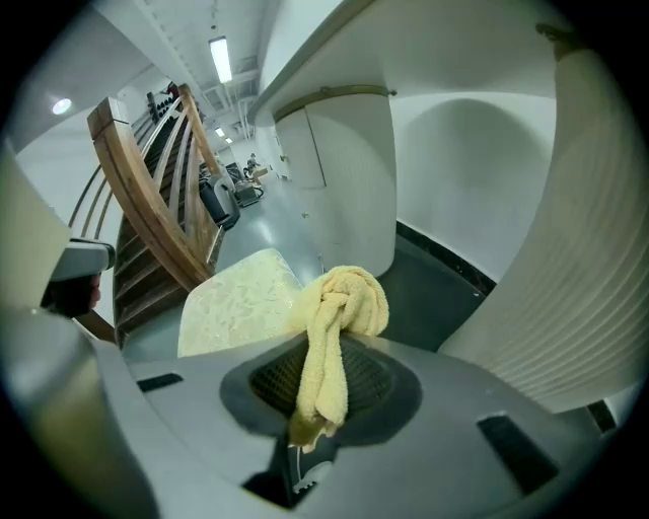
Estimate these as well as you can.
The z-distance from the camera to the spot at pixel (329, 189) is 43 centimetres.
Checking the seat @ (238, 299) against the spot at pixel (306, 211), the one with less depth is the seat @ (238, 299).
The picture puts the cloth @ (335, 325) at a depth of 9 centimetres.
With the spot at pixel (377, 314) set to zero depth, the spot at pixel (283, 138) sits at 29 centimetres.
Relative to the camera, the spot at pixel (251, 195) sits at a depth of 243 centimetres.
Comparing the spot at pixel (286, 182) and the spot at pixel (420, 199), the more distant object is the spot at pixel (286, 182).
